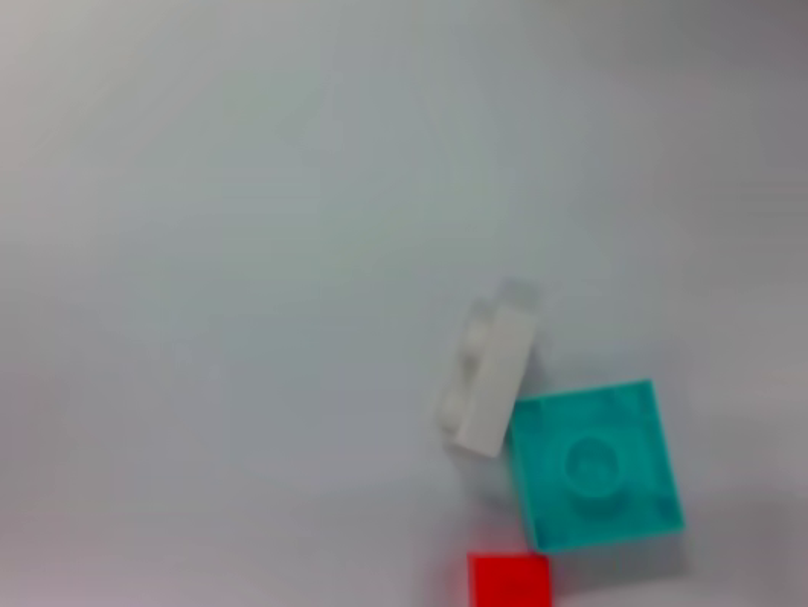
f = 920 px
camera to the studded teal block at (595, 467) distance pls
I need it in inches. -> 7.7 in
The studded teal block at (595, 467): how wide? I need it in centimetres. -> 3.3 cm
